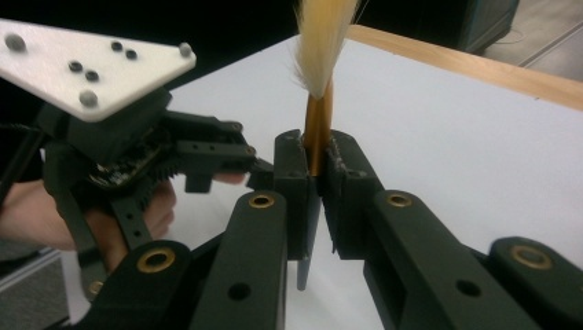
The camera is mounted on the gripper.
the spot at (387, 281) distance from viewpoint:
0.07 meters.
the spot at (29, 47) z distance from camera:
0.12 meters.
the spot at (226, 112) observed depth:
0.42 meters.
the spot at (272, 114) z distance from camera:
0.40 meters.
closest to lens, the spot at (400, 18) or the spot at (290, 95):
The spot at (290, 95).
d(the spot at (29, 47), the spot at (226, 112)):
0.30 meters.
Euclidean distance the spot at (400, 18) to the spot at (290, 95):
1.20 meters.
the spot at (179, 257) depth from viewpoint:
0.06 meters.
